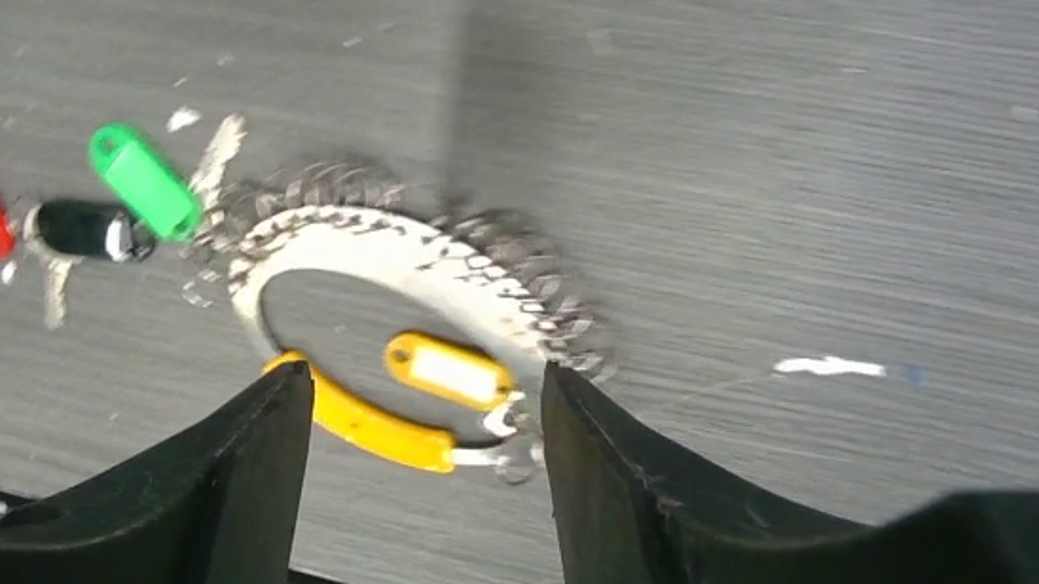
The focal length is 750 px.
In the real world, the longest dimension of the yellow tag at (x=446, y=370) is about 5.0 centimetres.
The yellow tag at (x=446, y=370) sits 26.9 centimetres from the camera.
